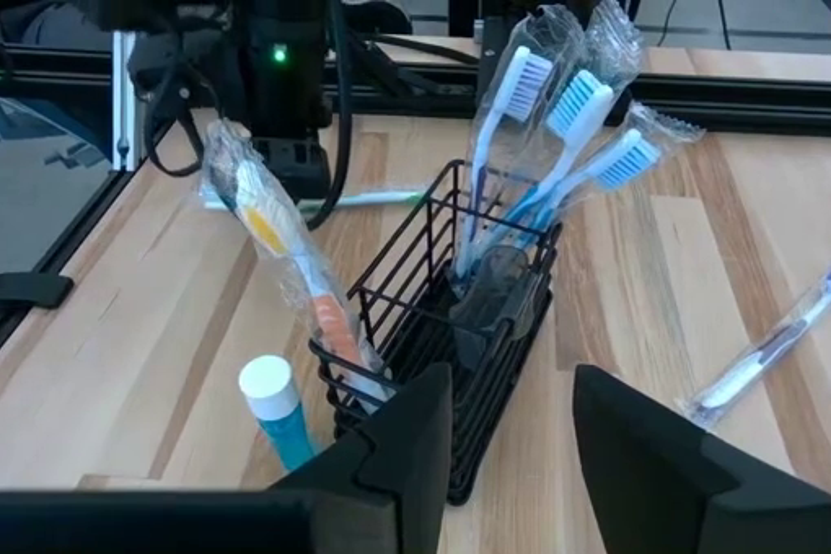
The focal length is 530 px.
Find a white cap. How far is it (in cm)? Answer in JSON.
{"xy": [264, 377], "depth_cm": 22.7}
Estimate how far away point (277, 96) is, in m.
0.31
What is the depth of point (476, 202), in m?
0.28
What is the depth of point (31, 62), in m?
0.55
